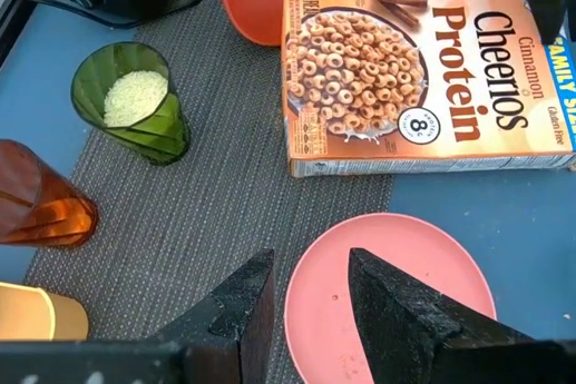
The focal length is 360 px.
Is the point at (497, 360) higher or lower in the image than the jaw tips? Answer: lower
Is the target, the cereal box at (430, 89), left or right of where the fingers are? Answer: right
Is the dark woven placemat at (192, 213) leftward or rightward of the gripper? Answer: left
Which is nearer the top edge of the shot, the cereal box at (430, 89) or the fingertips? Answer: the cereal box at (430, 89)
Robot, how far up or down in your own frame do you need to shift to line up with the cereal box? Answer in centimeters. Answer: 4.0 centimetres up
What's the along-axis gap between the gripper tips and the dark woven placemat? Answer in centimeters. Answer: 26.9 centimetres
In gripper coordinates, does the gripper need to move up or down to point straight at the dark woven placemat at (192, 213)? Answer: down
